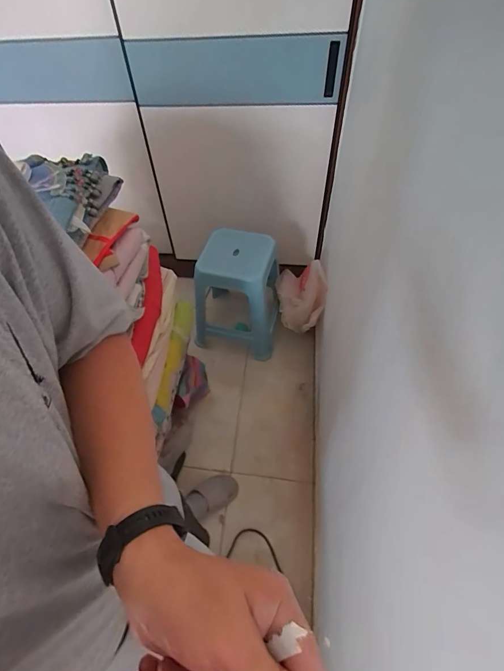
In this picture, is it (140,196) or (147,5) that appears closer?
(147,5)

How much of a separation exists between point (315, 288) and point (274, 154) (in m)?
0.619

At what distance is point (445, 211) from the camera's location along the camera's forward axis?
819mm

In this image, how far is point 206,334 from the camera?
174.2 centimetres

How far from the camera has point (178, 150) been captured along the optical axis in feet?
5.178

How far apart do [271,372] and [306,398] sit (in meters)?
0.222

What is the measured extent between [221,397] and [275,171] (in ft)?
3.499

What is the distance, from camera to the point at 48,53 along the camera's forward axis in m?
1.305

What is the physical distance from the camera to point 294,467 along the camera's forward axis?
1446mm

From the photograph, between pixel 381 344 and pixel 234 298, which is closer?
pixel 381 344

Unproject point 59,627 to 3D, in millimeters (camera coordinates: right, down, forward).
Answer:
(-139, 210, 266)

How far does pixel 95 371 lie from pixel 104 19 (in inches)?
61.60

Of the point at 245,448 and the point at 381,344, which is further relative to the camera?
the point at 245,448

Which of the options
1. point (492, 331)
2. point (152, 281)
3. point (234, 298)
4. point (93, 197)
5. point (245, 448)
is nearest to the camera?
point (93, 197)

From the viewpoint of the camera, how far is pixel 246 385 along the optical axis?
1748 millimetres

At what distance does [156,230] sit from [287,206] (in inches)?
27.27

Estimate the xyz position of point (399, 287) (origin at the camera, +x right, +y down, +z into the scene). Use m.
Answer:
(0.421, -0.139, 1.105)

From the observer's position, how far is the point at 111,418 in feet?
1.109

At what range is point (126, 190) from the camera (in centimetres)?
174.0

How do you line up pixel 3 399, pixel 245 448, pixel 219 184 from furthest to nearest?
pixel 219 184 > pixel 245 448 > pixel 3 399

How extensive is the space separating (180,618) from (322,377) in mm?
1378

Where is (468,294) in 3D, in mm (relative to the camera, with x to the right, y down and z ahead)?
(538, -104, 974)

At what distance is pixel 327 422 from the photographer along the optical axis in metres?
1.472
